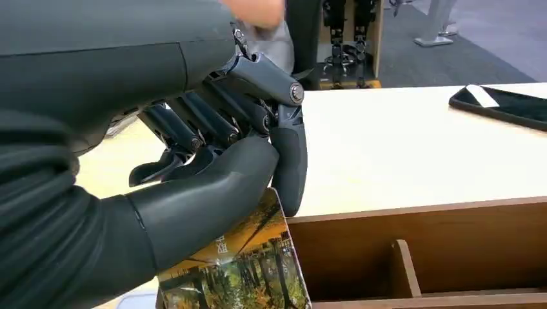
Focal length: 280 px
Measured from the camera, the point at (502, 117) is 0.392 m away.
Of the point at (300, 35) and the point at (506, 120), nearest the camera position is the point at (506, 120).
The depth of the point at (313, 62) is 0.902 m.
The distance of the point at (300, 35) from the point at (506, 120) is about 0.616 m.
